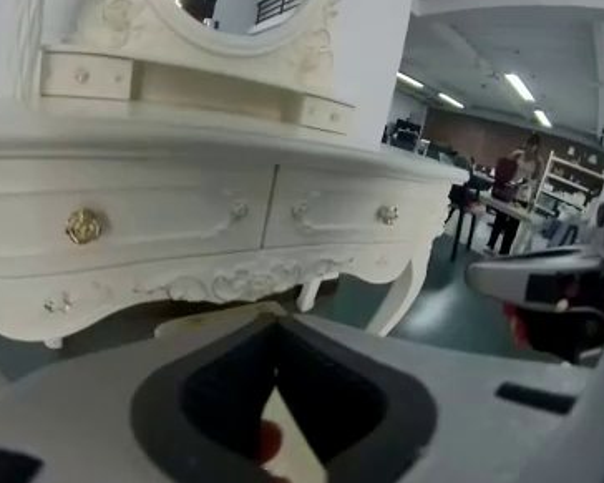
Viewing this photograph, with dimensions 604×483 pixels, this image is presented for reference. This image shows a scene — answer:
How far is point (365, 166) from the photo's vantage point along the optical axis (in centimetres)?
33.3

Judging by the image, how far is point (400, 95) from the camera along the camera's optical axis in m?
4.39

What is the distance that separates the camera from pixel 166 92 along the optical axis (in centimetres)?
37.6

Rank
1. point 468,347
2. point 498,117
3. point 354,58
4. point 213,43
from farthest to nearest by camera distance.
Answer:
point 498,117, point 468,347, point 354,58, point 213,43

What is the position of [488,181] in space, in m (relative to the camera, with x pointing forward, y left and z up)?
(2.415, -2.091, 0.575)

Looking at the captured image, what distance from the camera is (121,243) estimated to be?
218mm

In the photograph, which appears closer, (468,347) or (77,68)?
(77,68)

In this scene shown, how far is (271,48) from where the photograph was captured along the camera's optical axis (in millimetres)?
458

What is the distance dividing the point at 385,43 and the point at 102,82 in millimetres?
797

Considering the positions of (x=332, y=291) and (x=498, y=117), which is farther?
(x=498, y=117)

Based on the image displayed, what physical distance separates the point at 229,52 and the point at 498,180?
2900 mm

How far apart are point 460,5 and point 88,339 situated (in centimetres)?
350.6

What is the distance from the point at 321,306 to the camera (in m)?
1.20

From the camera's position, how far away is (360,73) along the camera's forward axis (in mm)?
622

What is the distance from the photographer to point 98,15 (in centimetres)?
23.5

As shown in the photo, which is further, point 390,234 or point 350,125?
point 350,125

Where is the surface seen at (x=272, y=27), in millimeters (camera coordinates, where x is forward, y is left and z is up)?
(442, 58, 491)

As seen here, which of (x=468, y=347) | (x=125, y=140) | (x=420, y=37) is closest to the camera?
(x=125, y=140)

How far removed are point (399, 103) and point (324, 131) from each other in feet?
16.46

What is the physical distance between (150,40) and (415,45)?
387.4 centimetres

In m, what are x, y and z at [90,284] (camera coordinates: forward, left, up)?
(0.215, 0.220, -0.056)

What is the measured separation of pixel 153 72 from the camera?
0.34m

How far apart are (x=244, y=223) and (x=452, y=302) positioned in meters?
1.56
